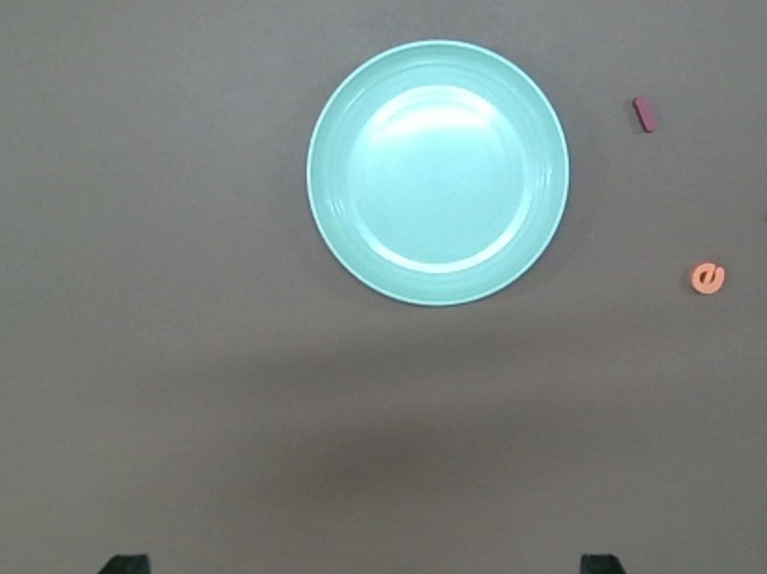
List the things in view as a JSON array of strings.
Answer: ["turquoise plate", "orange letter e", "small dark pink bar-shaped piece", "two dark gripper tips"]
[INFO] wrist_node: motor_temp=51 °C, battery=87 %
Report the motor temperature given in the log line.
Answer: The motor temperature is 51 °C.
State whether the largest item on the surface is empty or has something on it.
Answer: Empty
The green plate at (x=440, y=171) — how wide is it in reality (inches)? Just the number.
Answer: 7.8
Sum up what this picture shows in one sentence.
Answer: A turquoise plate sits on a plain grey-brown surface, with an orange letter e and a small dark pink bar to its right and two dark gripper tips at the bottom edge.
